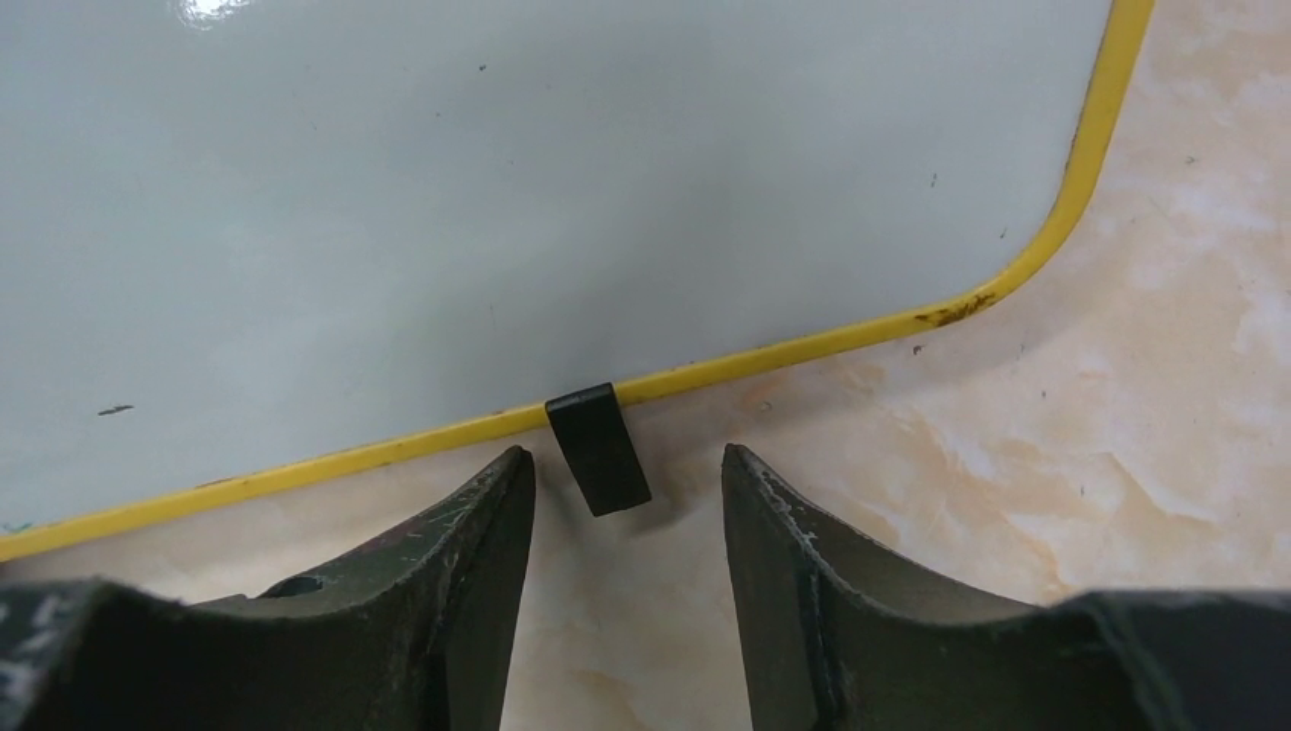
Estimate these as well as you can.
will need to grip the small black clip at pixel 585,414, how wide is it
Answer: 0.013 m
